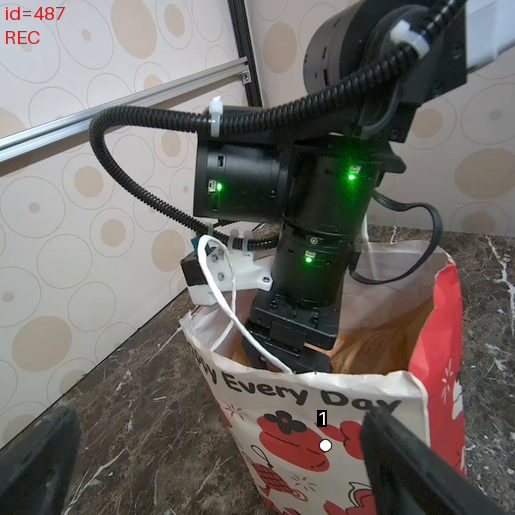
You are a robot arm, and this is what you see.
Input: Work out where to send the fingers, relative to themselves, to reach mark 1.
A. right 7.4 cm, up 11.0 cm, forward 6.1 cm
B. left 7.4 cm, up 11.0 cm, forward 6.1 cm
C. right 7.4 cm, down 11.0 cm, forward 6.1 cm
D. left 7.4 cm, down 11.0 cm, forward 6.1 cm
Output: C
